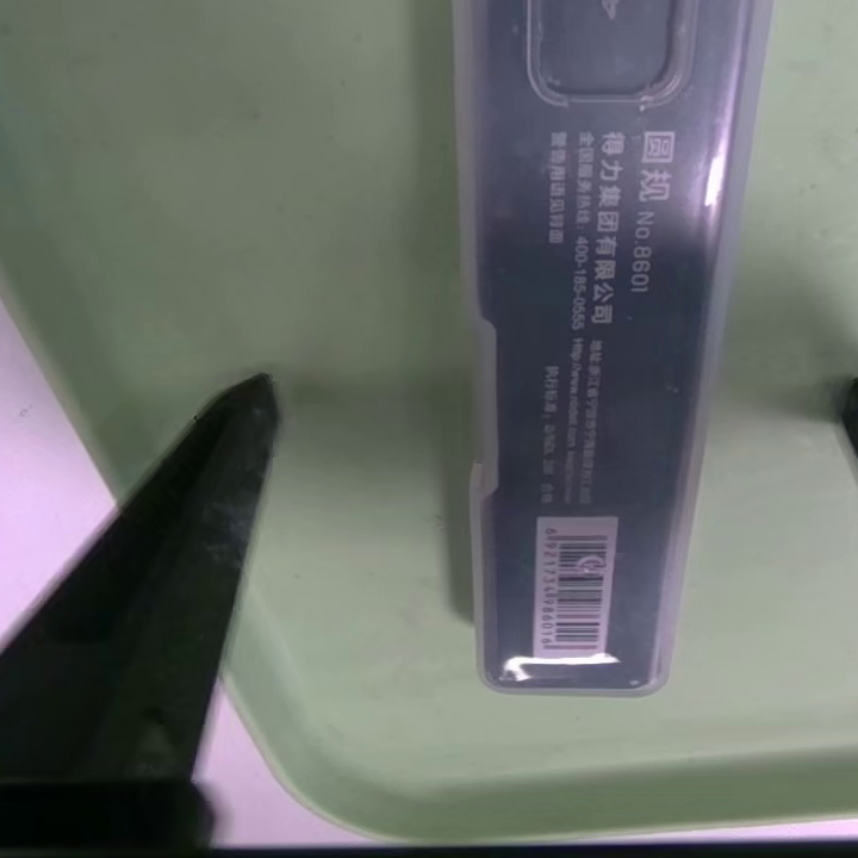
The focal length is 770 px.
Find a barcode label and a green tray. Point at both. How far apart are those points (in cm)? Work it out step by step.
Barcode label: at (573, 546), depth ~ 12.6 cm
Green tray: at (186, 153), depth ~ 11.0 cm
Gap across the image ~ 8.2 cm
Depth gap = 12.6 - 11.0 = 1.6 cm
Total distance = sqrt(gap across the image**2 + depth gap**2) = sqrt(8.2**2 + 1.6**2) = 8.4 cm
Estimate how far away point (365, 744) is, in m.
0.179
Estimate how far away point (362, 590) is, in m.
0.153
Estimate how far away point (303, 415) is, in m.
0.132
